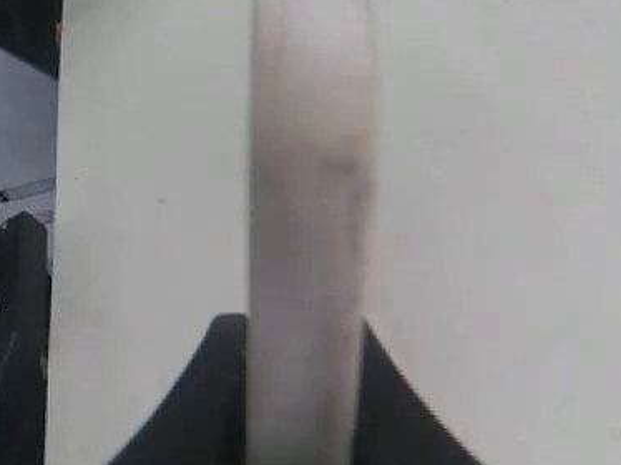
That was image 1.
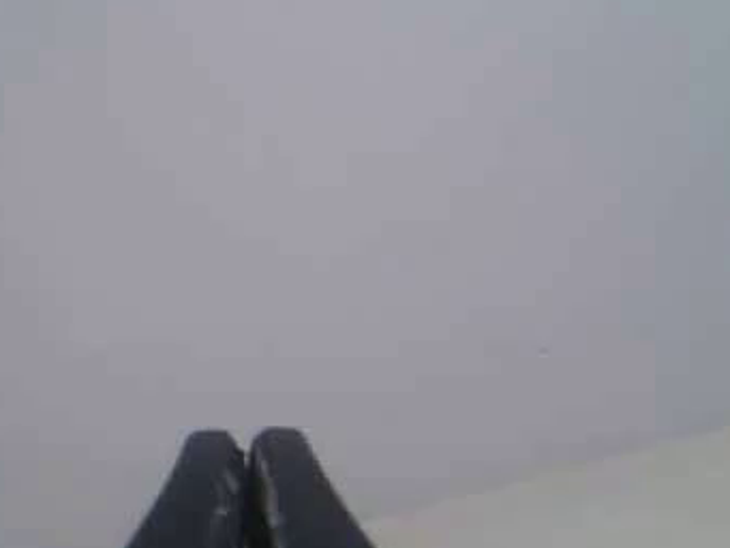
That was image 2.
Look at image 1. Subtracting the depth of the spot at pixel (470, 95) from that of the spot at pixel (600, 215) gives -86 mm.
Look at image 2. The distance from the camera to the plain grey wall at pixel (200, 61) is 642 mm.
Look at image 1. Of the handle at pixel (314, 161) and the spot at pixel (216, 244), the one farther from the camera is the spot at pixel (216, 244).
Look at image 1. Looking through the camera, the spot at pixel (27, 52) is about 1362 mm away.
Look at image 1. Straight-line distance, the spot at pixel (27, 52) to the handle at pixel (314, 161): 1411 mm.
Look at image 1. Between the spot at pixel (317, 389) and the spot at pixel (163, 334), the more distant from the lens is the spot at pixel (163, 334).
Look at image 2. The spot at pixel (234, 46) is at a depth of 642 mm.
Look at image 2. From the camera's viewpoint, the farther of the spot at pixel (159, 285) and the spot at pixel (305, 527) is the spot at pixel (159, 285).
